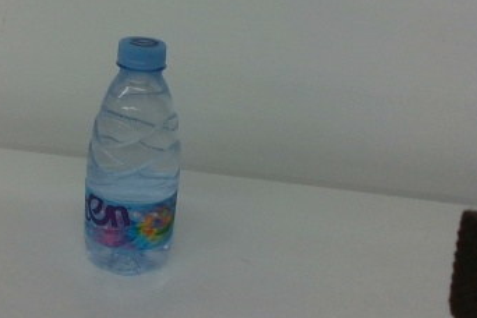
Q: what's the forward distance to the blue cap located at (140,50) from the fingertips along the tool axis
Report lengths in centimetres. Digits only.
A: 28.4
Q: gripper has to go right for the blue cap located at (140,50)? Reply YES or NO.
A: NO
